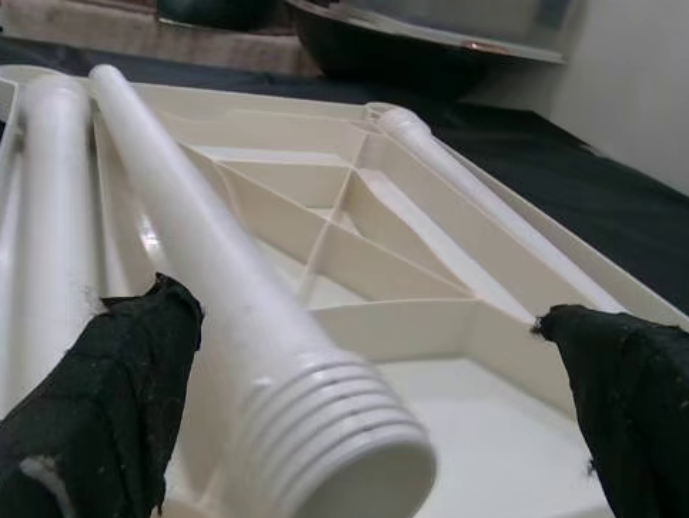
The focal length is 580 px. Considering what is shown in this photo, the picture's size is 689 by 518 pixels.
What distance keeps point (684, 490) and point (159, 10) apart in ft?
3.643

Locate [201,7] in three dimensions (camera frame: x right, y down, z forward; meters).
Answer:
(-0.258, -0.452, 1.026)

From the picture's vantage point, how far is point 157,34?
40.27 inches

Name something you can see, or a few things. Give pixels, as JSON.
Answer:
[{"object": "loose leg", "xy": [191, 244]}]

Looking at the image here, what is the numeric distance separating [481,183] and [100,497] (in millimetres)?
354

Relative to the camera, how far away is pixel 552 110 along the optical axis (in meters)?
0.883

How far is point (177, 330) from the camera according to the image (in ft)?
0.304

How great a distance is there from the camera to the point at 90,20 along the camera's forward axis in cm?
98.8

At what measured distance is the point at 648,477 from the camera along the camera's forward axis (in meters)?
0.077

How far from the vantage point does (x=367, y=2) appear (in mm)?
854

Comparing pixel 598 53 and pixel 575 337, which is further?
pixel 598 53

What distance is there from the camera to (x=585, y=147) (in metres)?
0.777

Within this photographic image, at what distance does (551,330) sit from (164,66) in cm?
70.7

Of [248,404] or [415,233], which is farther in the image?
[415,233]

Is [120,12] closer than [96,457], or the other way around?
[96,457]

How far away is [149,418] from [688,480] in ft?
0.220

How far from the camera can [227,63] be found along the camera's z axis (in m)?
1.075

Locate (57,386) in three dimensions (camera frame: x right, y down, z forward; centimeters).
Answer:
(-3.3, 1.5, 6.7)
